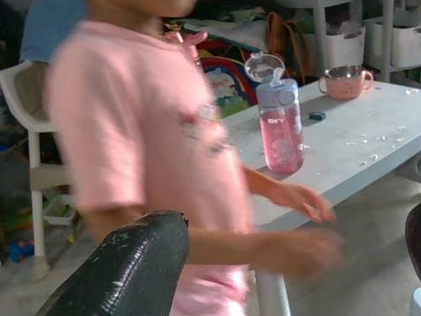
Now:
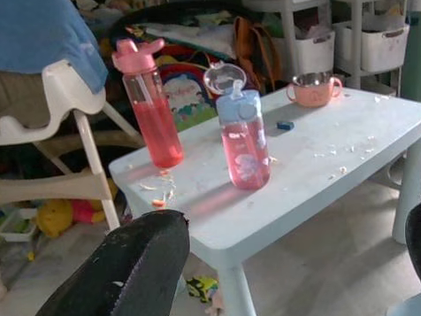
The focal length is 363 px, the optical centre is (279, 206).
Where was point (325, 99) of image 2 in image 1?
[357, 91]
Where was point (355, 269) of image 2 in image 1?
[381, 259]
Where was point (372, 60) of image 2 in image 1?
[402, 56]
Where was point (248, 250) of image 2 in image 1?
[283, 228]
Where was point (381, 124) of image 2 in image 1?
[412, 115]
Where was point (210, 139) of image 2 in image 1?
[244, 128]
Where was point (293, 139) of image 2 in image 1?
[325, 128]
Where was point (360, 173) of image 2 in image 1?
[390, 161]
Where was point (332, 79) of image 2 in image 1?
[363, 72]
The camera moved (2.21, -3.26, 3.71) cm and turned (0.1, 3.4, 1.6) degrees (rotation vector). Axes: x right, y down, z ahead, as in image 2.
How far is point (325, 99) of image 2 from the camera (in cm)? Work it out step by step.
Match in image 1: (357, 91)
Lens distortion: small
Without the rotation = (357, 91) rotated by (-0.1, -3.4, -1.6) degrees = (332, 91)
Disparity in y = 91 − 99 = -8 px, too small to triangulate
Depth by eye ≈ 101.4 cm
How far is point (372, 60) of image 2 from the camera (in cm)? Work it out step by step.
Match in image 1: (402, 56)
Lens distortion: small
Without the rotation = (402, 56) rotated by (-0.1, -3.4, -1.6) degrees = (374, 56)
Disparity in y = 56 − 60 = -4 px, too small to triangulate
Depth by eye ≈ 149.9 cm
